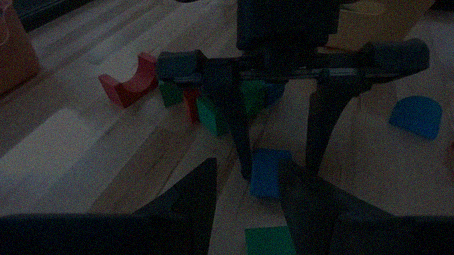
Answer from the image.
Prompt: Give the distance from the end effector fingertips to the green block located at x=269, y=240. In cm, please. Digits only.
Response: 5.4

